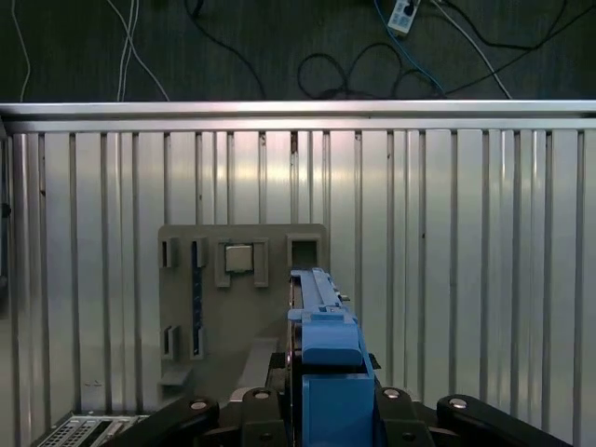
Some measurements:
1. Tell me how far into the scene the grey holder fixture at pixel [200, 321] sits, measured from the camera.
0.45 meters
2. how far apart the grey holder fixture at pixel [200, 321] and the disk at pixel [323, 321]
0.36 meters
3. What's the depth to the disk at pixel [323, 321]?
0.13 meters
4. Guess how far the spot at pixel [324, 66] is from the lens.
1.29 meters
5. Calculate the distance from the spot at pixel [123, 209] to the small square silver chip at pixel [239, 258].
0.16 meters
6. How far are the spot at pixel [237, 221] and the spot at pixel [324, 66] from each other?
1.01 meters
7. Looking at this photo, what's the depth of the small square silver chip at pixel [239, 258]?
0.45 meters
